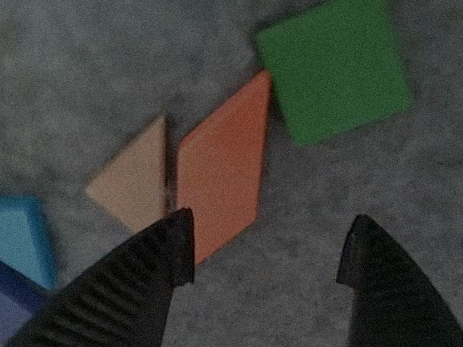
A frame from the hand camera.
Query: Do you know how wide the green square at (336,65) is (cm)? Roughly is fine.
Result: 4
